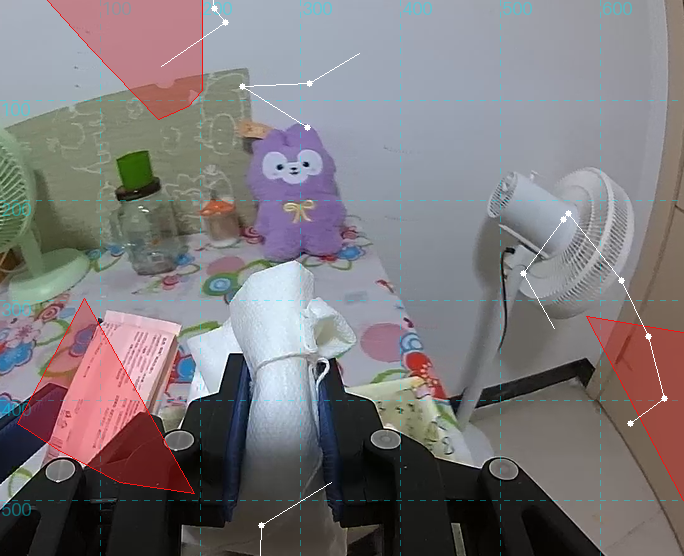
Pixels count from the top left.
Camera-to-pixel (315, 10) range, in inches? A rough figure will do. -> 20 inches
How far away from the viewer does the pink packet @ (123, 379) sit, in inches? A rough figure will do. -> 5 inches
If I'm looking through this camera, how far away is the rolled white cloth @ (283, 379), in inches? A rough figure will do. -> 4 inches
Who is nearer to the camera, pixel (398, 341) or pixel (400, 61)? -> pixel (398, 341)
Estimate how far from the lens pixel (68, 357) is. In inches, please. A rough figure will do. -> 15 inches
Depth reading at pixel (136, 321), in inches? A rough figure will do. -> 5 inches
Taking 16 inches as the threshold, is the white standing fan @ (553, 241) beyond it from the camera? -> yes
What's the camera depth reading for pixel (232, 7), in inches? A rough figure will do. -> 19 inches
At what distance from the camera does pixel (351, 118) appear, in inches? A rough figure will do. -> 25 inches
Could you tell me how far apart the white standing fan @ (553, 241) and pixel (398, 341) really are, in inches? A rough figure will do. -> 15 inches
